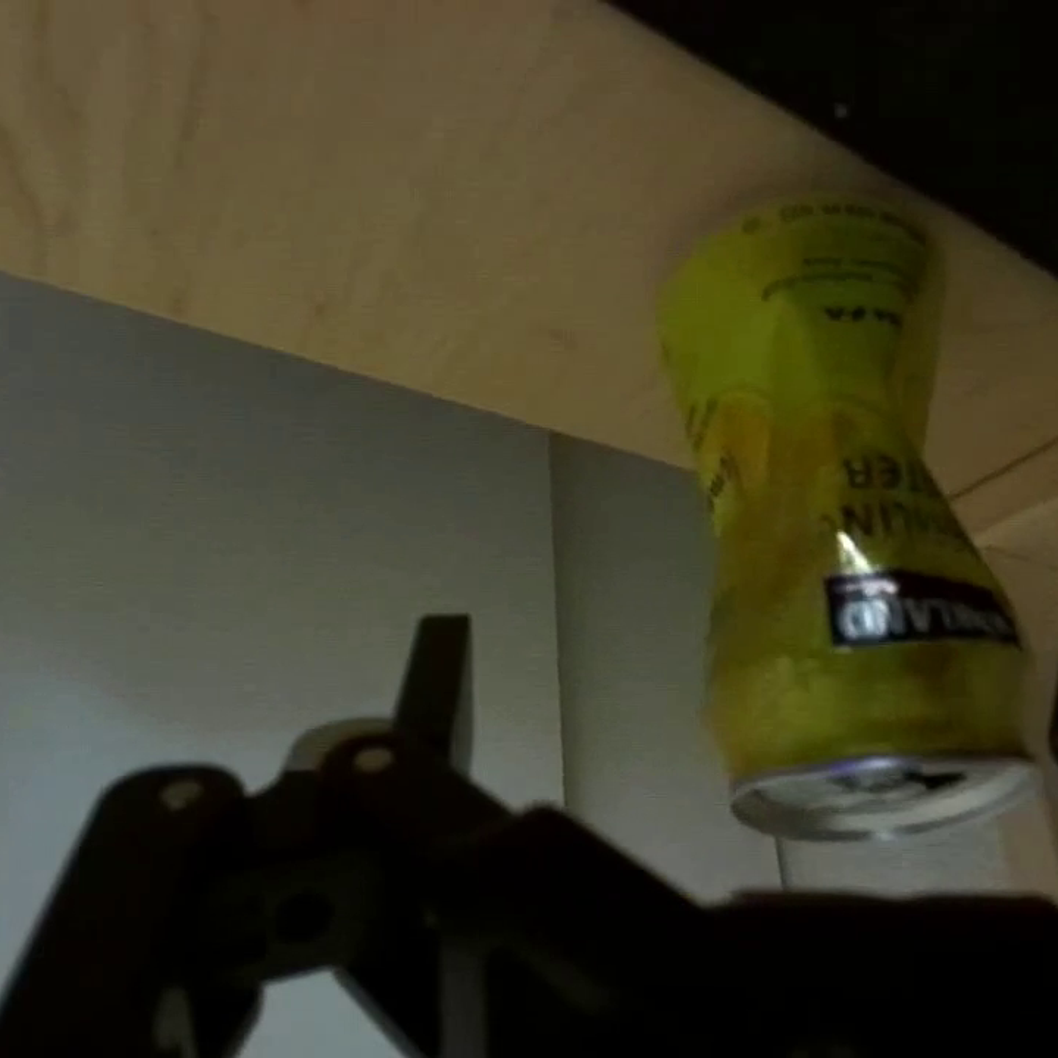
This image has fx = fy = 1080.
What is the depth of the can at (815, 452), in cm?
20.8
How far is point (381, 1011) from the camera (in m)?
0.11
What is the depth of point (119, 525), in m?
0.54
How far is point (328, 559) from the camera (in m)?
0.59
